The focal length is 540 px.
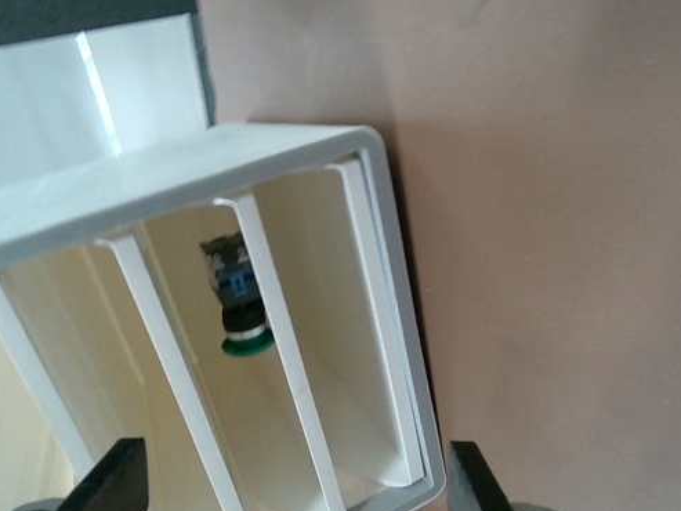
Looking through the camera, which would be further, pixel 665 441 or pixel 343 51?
pixel 343 51

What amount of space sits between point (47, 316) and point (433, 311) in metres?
0.237

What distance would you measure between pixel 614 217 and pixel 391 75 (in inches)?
6.05

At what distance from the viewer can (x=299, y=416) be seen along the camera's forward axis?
1.122 ft

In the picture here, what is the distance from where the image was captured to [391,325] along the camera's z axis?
0.357m

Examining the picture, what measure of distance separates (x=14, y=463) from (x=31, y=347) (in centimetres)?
14.5

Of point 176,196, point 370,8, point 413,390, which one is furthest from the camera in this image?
point 413,390

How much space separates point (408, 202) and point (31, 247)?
20.6cm

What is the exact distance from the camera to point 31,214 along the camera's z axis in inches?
12.08

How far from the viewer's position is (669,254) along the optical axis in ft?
0.573

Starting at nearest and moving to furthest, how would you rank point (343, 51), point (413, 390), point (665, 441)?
point (665, 441)
point (343, 51)
point (413, 390)

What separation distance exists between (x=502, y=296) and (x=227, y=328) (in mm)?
183

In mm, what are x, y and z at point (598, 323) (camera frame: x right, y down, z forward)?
(102, 27, 212)

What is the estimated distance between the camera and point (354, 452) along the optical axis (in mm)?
448

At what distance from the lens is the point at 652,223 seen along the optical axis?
17.6 cm

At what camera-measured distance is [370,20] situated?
0.300 meters

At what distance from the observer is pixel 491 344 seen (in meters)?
0.290

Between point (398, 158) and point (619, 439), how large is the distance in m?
0.186

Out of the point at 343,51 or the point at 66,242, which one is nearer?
the point at 66,242

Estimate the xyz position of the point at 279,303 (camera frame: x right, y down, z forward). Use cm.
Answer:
(-3.6, 2.8, 31.2)

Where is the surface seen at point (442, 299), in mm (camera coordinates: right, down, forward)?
(62, 27, 326)

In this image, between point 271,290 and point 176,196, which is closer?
point 176,196

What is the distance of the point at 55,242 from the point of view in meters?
0.260
